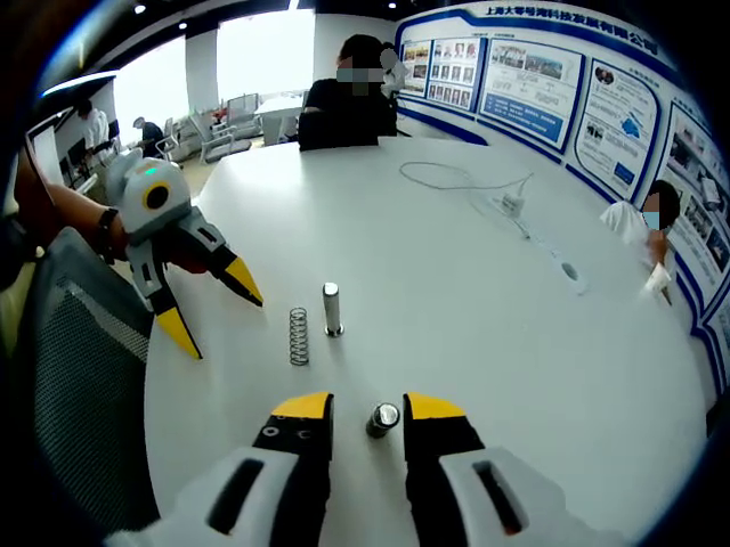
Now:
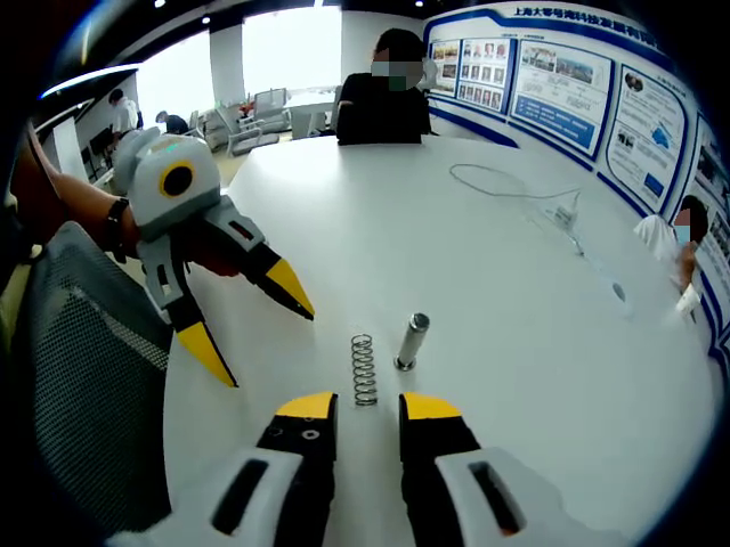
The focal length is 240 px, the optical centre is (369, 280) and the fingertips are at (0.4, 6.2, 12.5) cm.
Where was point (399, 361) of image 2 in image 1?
[329, 329]
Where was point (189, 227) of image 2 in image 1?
[167, 233]
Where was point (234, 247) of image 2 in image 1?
[201, 249]
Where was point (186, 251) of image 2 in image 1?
[164, 253]
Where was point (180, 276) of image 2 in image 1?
[160, 273]
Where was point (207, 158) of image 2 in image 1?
[179, 178]
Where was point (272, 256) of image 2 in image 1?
[230, 256]
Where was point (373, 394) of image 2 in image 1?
[305, 356]
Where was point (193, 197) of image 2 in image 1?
[169, 210]
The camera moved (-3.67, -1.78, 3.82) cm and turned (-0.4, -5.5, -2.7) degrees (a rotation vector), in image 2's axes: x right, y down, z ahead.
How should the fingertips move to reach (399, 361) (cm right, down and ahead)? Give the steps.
Match in image 1: (329, 329)
Lens distortion: small
Corrected for the turn = (329, 329) rotated by (0.4, 5.5, 2.7) degrees = (350, 325)
Parallax in x = 350 − 399 = -49 px
Pixels from centre = 350 − 369 = -19 px
Depth = (focal length × move right − pixels from centre × move ahead) ÷ parallax = (240 × (-3.67) − (-19) × 3.82) ÷ (-49) = (-880.8 − (-72.58)) ÷ (-49) = -808.22 ÷ (-49) = 16.5 cm
Right of the camera ≈ 2.2 cm
Down from the camera ≈ 5.8 cm
From the fingertips = (right, down, depth) − fingertips = (2.2, 5.8, 16.5) − (0.4, 6.2, 12.5) = (1.8, -0.4, 4.0) cm
Between the fingers? no
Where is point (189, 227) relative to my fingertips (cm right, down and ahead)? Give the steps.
Match in image 1: (167, 233)
Lens distortion: too large to triangulate
Depth ≈ 15.3 cm
Right of the camera ≈ -14.7 cm
Down from the camera ≈ -4.4 cm
From the fingertips = (right, down, depth) − fingertips = (-14.7, -4.4, 15.3) − (0.4, 6.2, 12.5) = (-15.1, -10.6, 2.8) cm
Between the fingers? no
